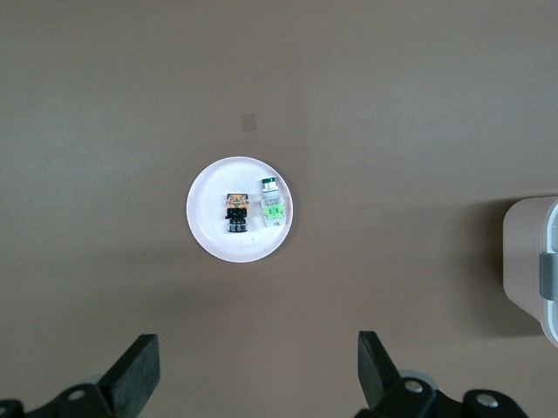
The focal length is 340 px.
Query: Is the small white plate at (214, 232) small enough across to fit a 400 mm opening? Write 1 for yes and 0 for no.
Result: 1
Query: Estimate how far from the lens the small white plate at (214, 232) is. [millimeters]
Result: 604 mm.
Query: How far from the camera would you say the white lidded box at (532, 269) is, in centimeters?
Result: 49.9 cm.
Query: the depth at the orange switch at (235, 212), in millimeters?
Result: 579 mm.
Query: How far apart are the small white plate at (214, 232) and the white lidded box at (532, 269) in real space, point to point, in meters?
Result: 0.507 m.
